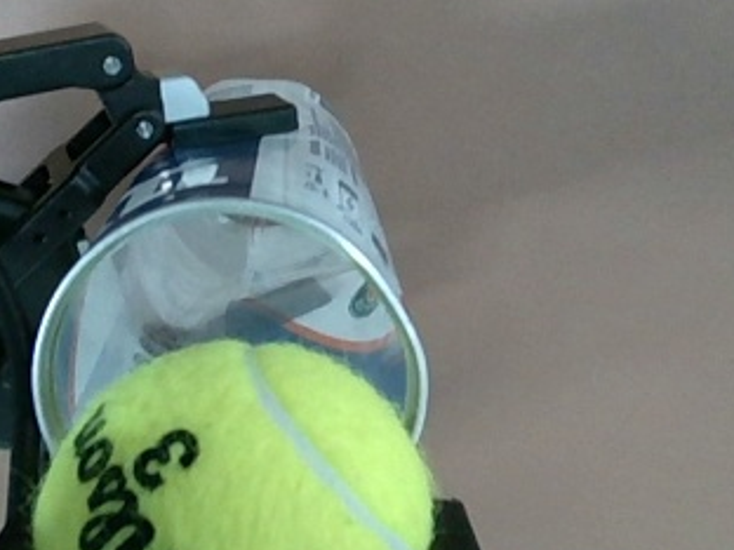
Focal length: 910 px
Which of these is closer to the viewer: the spot at (412, 534) or the spot at (514, 128)? Answer: spot at (412, 534)
Kindly provide the distance between the spot at (459, 325) and the spot at (184, 445). (Unit: m) Number only. Answer: 0.296
does the spot at (271, 424) sit closer to the lens than the spot at (459, 325) does Answer: Yes.
